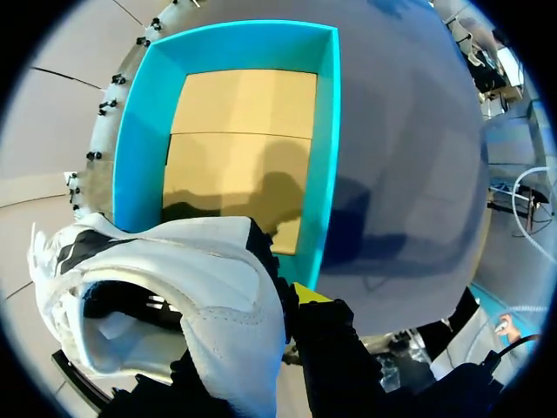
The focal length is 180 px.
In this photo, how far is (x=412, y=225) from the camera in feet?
1.065

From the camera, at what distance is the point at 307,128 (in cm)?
29.7

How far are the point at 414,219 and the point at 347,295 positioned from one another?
0.225m

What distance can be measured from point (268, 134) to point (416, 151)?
31.7 centimetres

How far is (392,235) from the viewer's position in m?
0.329

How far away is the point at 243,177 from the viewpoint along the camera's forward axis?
12.45 inches

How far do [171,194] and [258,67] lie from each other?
306 mm

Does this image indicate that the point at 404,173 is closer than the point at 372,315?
Yes

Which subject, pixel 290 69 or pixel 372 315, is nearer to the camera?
pixel 290 69

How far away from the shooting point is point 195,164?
12.37 inches

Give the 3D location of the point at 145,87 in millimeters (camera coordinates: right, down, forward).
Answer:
(-216, -207, 190)

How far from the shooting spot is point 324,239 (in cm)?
19.1

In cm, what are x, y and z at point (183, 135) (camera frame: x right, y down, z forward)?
(-18.4, -15.3, 30.5)

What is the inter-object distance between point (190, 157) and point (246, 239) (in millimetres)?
279

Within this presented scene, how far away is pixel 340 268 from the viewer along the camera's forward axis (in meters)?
0.343

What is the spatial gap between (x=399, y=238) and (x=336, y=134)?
0.944 feet

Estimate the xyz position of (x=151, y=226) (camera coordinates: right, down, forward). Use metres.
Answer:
(-0.244, 0.026, 0.299)

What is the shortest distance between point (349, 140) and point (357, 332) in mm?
455

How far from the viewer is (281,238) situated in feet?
1.092

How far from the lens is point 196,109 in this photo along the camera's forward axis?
0.296m
